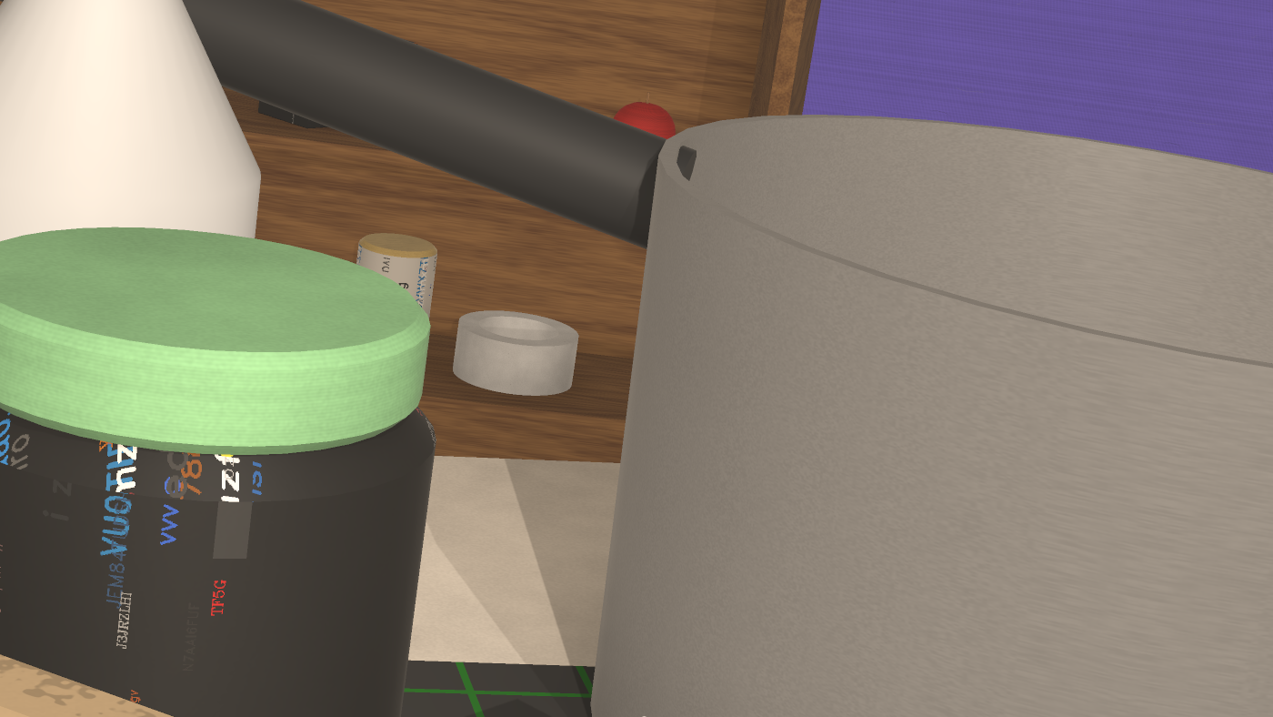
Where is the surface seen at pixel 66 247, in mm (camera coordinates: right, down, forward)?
(-88, -17, 349)

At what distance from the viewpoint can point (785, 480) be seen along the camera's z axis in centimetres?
38.2

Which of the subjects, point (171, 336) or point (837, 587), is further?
point (837, 587)

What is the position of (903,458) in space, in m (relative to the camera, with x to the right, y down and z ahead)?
(0.043, 0.016, 0.365)

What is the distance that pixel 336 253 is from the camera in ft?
7.302

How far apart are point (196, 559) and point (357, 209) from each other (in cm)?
192.2

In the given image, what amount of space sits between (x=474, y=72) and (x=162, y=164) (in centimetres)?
9.2

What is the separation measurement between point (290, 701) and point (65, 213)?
3.78 inches

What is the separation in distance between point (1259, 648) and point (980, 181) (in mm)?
197

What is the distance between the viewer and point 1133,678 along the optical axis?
0.358 meters

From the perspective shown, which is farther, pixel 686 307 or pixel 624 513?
pixel 624 513

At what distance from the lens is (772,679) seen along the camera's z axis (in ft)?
1.276

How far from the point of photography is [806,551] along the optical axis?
0.380 metres

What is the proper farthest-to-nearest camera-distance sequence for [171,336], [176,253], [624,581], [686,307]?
[624,581]
[686,307]
[176,253]
[171,336]

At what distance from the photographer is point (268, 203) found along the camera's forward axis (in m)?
2.208

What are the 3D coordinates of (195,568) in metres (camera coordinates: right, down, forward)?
(-0.061, 0.029, 0.312)

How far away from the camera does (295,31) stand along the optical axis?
0.451 meters

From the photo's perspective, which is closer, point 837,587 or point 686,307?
point 837,587

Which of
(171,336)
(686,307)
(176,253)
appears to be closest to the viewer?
(171,336)

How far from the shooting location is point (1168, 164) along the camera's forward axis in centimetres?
52.9

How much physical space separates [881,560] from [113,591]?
12.6cm

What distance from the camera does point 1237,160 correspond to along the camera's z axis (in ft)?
9.129
